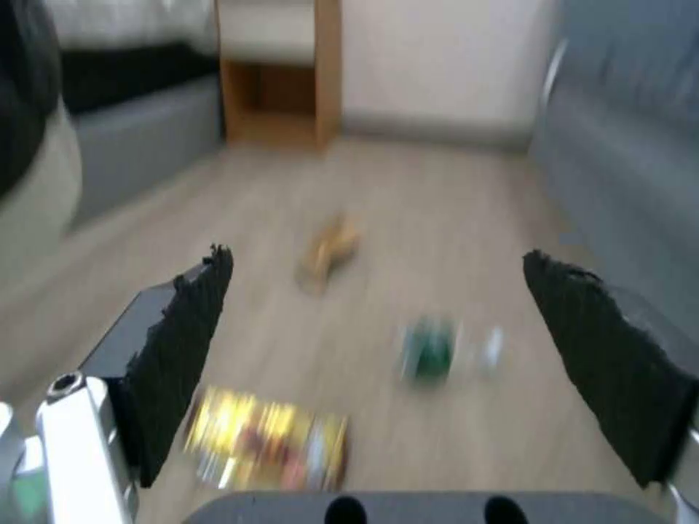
[request] I want the one farther from the camera, the spot at pixel (x=31, y=348) or the yellow-brown wrapper located at (x=266, y=445). Tell me briefly.
[reply] The more distant is the spot at pixel (x=31, y=348).
[request] Out of the spot at pixel (x=88, y=74) and the spot at pixel (x=381, y=461), which is closer in? Tell me briefly.
[reply] Pretty sure it's the spot at pixel (x=381, y=461).
[request] I'd like the distance from the camera to the bottle located at (x=432, y=349). Tell me briefly.
[reply] Around 51.2 centimeters.
[request] distance from camera to the spot at pixel (x=489, y=124)? Tell me briefly.
[reply] Its depth is about 148.2 centimeters.
[request] Estimate how far from the lens the spot at pixel (x=90, y=322) is. Tell me briefly.
[reply] It's 63.4 centimeters away.
[request] Based on this photo, what's the distance between the spot at pixel (x=512, y=49) and the bottle located at (x=432, y=349)? Tell me briefly.
[reply] I'd say 124.2 centimeters.
[request] What's the distance between the yellow-brown wrapper located at (x=266, y=445) and the spot at pixel (x=88, y=74)? Tell me briefly.
[reply] Looks like 89.1 centimeters.
[request] For this image, is the camera closer to the spot at pixel (x=282, y=105) or not, when compared with the spot at pixel (x=512, y=49)?
[reply] Nope
